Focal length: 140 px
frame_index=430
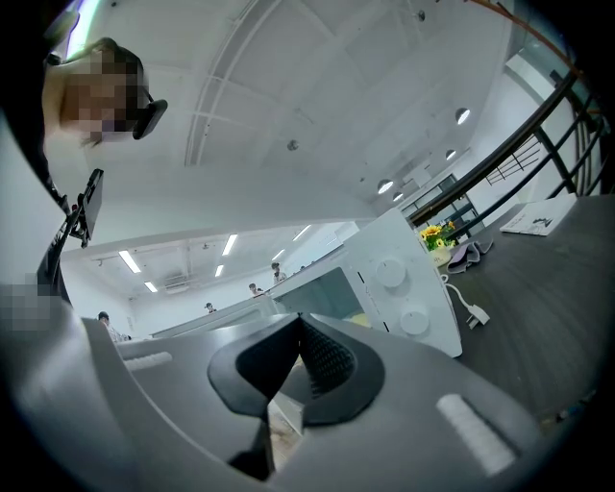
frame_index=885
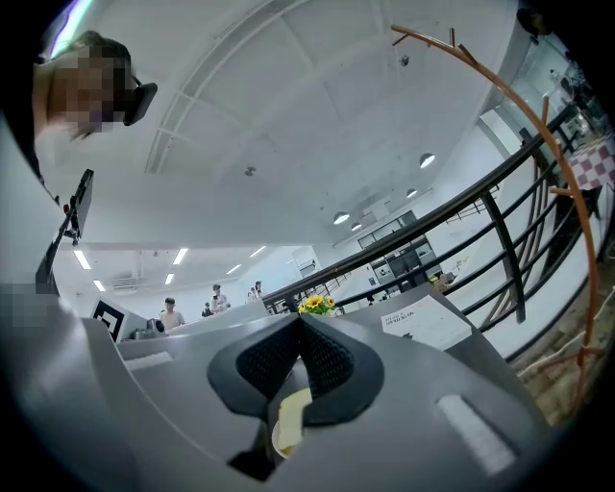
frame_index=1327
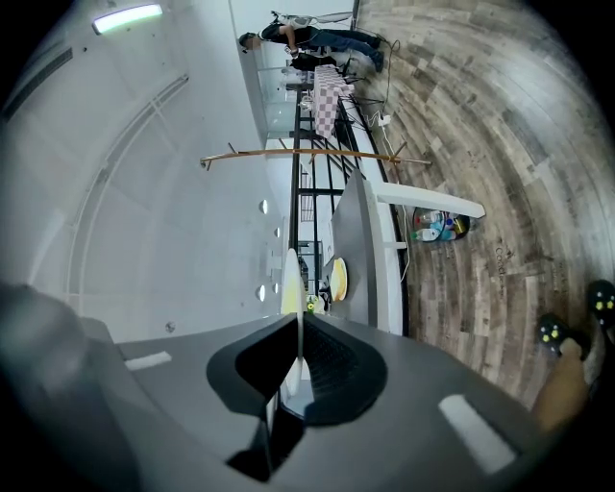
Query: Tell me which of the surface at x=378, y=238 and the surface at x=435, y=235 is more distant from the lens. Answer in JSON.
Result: {"answer": "surface at x=435, y=235"}
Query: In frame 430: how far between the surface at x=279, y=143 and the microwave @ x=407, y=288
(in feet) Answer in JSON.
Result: {"answer_ft": 10.3}
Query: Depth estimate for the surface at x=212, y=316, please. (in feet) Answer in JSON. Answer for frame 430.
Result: {"answer_ft": 1.1}
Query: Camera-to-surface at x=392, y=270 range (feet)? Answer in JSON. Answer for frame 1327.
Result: {"answer_ft": 3.7}
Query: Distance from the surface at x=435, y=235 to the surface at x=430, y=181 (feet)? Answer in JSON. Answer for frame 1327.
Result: {"answer_ft": 1.6}
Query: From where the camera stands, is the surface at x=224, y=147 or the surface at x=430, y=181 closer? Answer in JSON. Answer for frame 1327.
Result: {"answer": "surface at x=430, y=181"}
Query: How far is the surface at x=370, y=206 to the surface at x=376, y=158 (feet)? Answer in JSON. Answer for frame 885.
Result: {"answer_ft": 8.0}
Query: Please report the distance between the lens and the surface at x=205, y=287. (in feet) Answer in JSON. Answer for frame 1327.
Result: {"answer_ft": 10.3}
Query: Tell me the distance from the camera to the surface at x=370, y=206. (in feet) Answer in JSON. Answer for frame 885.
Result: {"answer_ft": 18.9}
